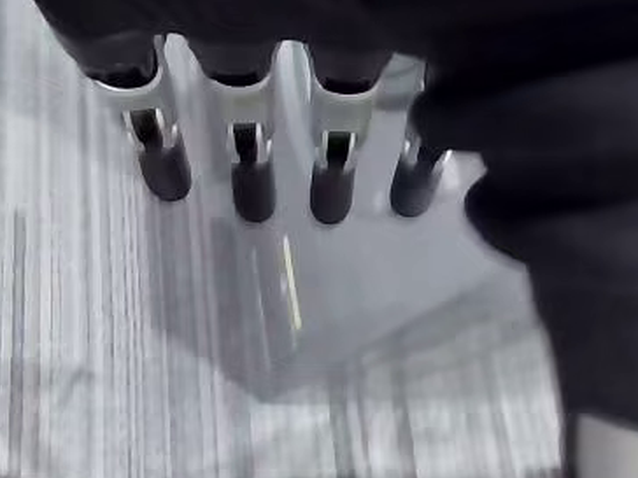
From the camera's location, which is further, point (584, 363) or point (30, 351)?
point (30, 351)

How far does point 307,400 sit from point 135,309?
210 mm

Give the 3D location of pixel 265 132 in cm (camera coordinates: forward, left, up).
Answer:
(13.6, 1.3, 2.6)

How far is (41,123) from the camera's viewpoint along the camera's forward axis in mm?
624

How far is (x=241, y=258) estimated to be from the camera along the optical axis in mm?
629

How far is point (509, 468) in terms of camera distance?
2.024 ft

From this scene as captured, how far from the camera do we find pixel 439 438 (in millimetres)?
610

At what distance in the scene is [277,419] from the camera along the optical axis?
0.57 m

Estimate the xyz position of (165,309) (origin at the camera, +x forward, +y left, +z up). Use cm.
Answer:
(58.4, 16.5, -7.7)

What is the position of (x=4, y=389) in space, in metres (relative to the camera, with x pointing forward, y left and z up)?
(0.518, 0.298, -0.145)

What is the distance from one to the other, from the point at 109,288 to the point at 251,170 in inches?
18.76

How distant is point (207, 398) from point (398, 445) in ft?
0.74

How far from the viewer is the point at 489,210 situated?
0.204 ft

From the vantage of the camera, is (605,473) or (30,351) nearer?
(605,473)

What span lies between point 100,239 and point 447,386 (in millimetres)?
437

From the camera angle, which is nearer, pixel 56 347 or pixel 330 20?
pixel 330 20

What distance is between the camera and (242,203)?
16.5 cm

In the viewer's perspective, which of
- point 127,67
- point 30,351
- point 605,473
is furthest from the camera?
point 30,351

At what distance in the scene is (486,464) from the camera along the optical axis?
0.61 meters

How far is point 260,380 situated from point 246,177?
0.46 m

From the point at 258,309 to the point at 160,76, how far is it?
0.50m

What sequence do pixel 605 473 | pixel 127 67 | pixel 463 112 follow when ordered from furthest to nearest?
pixel 127 67
pixel 605 473
pixel 463 112

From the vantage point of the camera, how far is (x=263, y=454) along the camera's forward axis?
0.55 m
